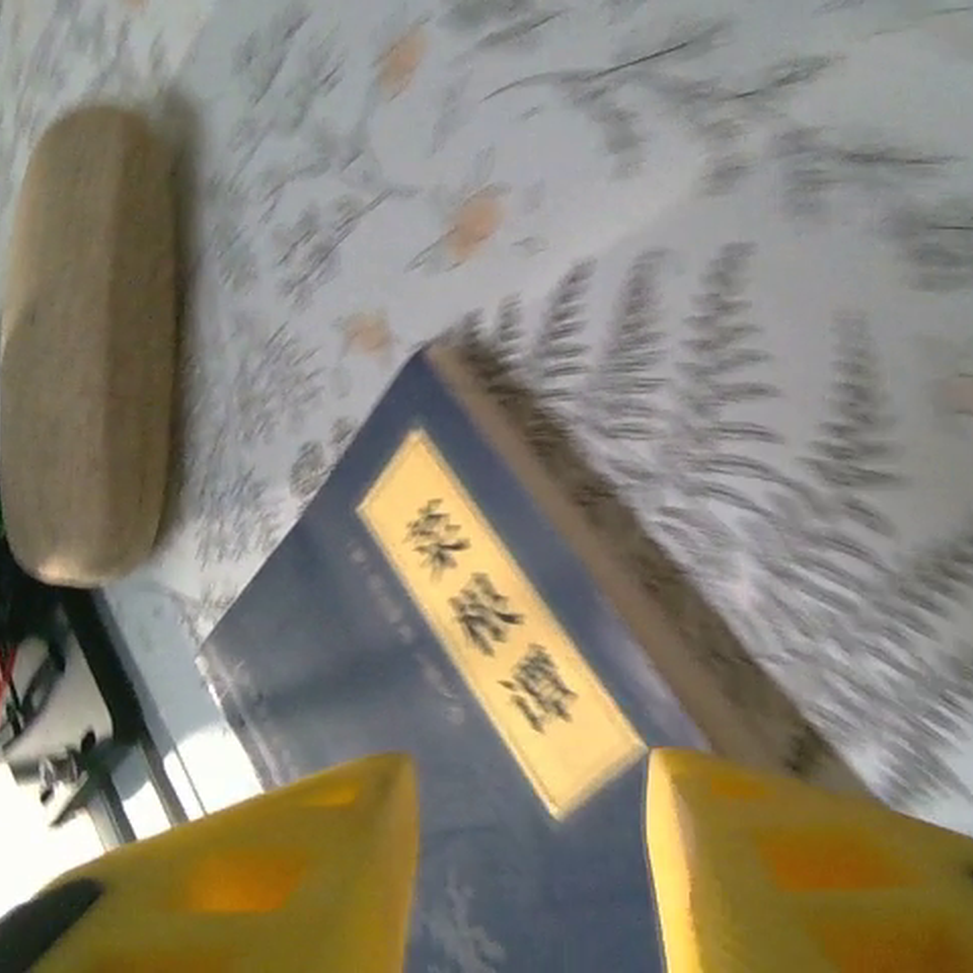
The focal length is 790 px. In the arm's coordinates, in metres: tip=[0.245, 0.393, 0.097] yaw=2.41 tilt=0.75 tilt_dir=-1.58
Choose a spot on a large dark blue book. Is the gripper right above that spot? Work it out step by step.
Large dark blue book: pixel (442, 617)
Going straight down, the gripper lands at: (742, 685)
Gap right in the image ≈ -0.068 m
Gap up in the image ≈ 0.014 m
Image right, in the arm's axes = (cos(yaw), sin(yaw)) = (cos(2.41), sin(2.41)) = (-0.744, 0.668)
Image up, in the arm's axes = (-sin(yaw), cos(yaw)) = (-0.668, -0.744)
Move = gap right · image right + gap up · image up = -0.068 · (-0.744, 0.668) + 0.014 · (-0.668, -0.744) = (0.041, -0.056) m
New position = tip + move = (0.245, 0.393) + (0.041, -0.056) = (0.286, 0.337) m
Distance to move = √(0.041² + (-0.056)²) = 0.069 m
Lined up (within 0.02 m)? 0.069 ≥ 0.02, so no
